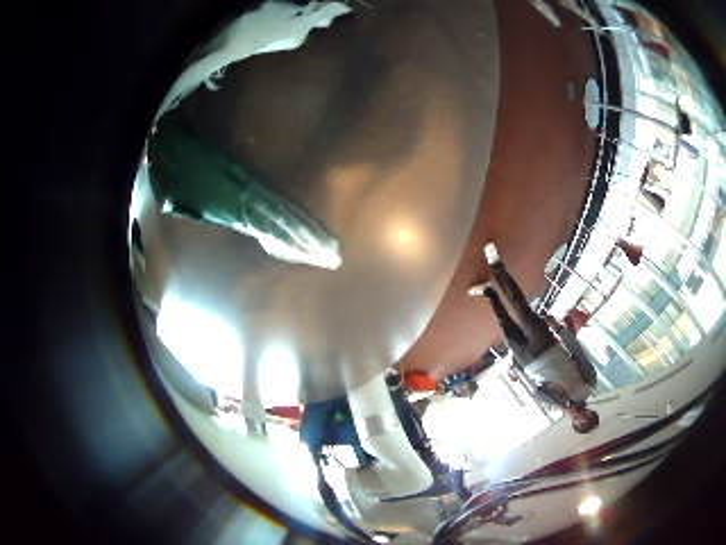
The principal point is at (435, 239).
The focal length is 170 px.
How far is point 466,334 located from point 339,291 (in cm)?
281.5

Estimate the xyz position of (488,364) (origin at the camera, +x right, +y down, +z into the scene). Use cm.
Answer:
(159.9, 371.7, 424.3)

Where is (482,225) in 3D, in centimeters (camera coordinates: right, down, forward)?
(36.4, -10.9, 129.6)

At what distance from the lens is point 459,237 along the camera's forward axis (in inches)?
4.49

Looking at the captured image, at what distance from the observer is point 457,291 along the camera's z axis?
5.360 feet

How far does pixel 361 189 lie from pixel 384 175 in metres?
0.012

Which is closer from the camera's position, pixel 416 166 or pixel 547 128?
pixel 416 166

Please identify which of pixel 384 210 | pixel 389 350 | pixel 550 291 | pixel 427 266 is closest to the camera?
pixel 384 210

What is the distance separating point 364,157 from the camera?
0.209ft

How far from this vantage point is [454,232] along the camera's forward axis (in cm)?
11.0

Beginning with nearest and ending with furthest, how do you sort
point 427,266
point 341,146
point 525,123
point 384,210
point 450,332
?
point 341,146
point 384,210
point 427,266
point 525,123
point 450,332

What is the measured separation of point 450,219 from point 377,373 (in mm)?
245

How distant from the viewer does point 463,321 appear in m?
2.110

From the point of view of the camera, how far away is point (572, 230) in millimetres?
2339

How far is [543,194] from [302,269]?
1840 millimetres

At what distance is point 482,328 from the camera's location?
101.68 inches

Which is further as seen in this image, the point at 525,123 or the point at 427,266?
the point at 525,123

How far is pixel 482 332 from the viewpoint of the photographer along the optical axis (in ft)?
8.975

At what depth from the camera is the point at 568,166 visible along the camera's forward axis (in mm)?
1440

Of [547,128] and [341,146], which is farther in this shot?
[547,128]

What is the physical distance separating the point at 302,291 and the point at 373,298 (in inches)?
1.83

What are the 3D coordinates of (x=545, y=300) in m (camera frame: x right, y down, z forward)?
(2.531, 1.399, 3.355)

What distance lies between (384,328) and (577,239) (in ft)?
11.011
